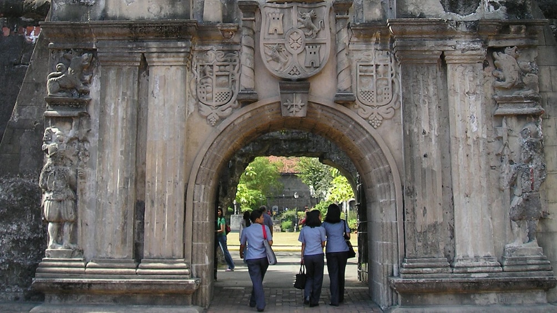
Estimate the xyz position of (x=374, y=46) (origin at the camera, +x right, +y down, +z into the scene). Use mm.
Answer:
(1430, -1641, 7867)

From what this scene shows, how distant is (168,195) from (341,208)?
30.3 metres

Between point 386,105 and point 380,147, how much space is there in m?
0.64

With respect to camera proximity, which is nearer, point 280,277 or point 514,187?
point 514,187

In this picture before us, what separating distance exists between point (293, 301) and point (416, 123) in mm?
3390

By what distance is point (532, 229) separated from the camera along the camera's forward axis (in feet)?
24.2

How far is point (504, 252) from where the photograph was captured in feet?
24.1

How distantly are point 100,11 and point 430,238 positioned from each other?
5787 millimetres

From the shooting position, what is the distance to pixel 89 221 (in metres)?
7.47

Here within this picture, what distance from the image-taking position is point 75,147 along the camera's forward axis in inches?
297

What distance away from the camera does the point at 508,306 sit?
709cm

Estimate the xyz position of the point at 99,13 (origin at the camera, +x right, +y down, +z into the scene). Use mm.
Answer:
(-2655, -2117, 7832)

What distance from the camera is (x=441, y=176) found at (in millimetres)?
7469

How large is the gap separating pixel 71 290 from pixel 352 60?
201 inches

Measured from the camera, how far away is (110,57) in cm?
766

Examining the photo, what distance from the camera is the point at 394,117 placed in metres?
7.75

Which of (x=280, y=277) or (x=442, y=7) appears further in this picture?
(x=280, y=277)

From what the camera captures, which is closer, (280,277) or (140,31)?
(140,31)

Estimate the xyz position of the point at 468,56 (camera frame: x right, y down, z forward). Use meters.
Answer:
(2.75, -1.46, 7.67)

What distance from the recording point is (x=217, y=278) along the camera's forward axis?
36.5 ft

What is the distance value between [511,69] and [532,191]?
178 cm
